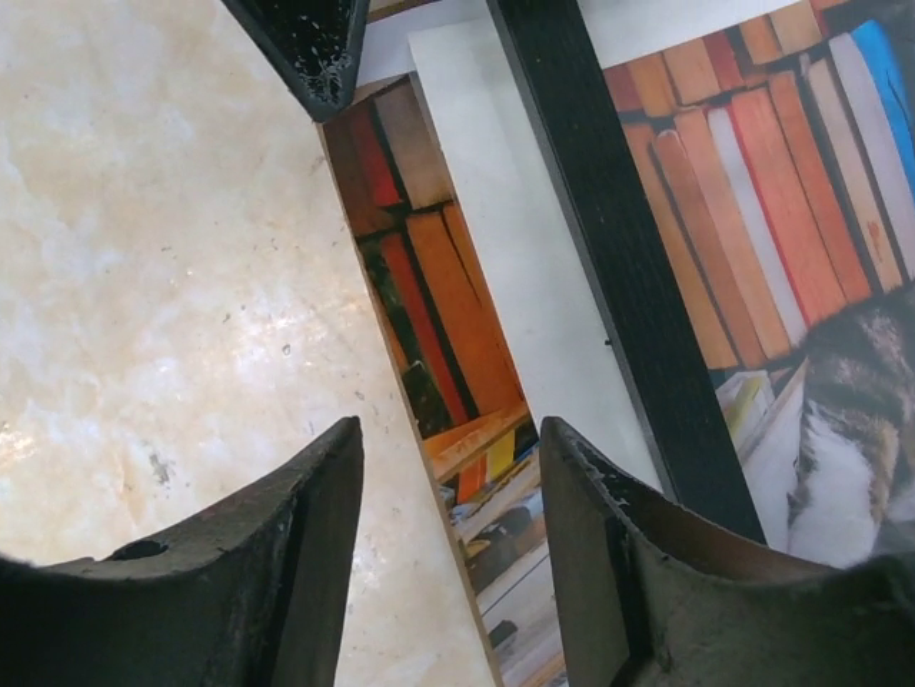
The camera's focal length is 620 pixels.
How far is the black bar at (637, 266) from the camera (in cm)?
18.6
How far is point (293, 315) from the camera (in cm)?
20.7
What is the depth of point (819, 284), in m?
0.203
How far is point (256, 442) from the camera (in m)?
0.210
